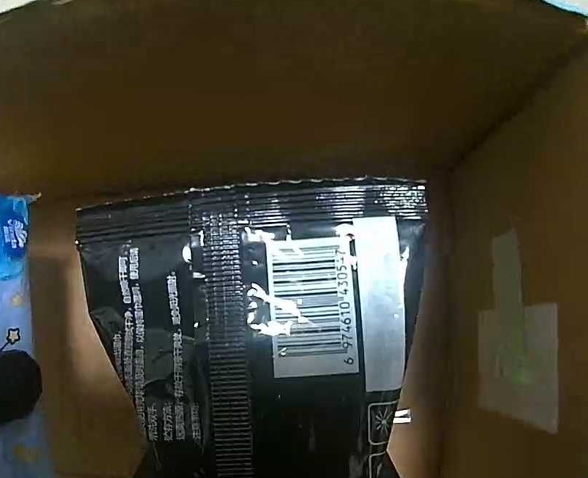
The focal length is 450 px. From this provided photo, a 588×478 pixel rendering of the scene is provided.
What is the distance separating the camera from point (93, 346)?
16.0 cm

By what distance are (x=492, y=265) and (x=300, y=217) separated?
0.066 meters

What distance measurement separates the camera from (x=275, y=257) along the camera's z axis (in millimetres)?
88

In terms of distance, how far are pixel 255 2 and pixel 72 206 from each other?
0.130m

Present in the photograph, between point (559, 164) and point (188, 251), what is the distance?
0.273ft

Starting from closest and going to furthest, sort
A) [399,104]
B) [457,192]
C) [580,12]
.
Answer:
[580,12] < [399,104] < [457,192]

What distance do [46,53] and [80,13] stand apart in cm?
1.5

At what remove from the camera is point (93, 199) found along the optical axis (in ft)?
0.551

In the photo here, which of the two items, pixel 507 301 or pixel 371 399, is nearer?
pixel 371 399

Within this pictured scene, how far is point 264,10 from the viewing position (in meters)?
0.075

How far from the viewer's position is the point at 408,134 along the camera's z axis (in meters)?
0.124

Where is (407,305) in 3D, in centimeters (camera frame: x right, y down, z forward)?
(2.3, 1.3, 8.8)

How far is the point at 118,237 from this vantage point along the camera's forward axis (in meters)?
0.087

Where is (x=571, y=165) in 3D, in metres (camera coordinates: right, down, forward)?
(0.060, -0.019, 0.083)

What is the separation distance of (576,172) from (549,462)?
6.5 centimetres

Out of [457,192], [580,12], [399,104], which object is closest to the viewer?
[580,12]

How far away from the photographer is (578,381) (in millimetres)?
77

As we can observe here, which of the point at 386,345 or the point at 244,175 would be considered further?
the point at 244,175

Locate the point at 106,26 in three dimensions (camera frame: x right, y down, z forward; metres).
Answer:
(-0.034, -0.043, 0.074)

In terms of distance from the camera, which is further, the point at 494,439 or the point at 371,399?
the point at 494,439

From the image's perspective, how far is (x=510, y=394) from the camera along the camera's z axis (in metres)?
0.105

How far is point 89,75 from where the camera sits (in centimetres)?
8.9

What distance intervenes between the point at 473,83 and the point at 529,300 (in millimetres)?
54
